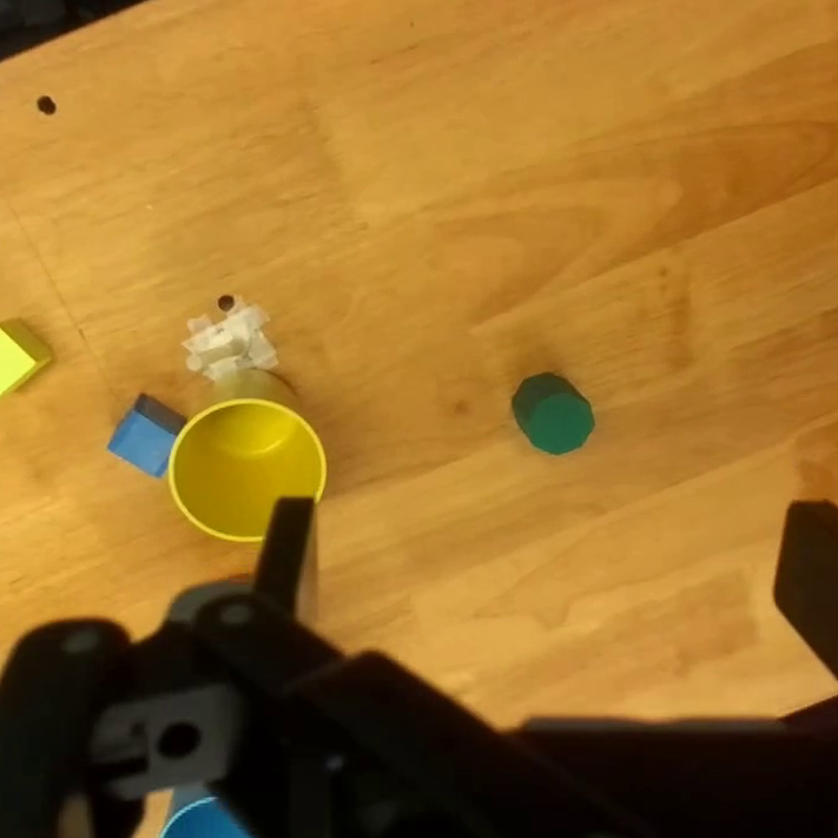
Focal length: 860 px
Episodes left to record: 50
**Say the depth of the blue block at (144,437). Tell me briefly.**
The depth is 474 millimetres.

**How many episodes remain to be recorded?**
50 episodes

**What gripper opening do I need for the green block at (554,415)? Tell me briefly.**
Close to 52 millimetres.

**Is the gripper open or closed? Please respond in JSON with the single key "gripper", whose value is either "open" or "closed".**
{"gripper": "open"}

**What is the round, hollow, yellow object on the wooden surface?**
It is a yellow cup.

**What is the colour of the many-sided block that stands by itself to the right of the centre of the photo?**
The block is dark green.

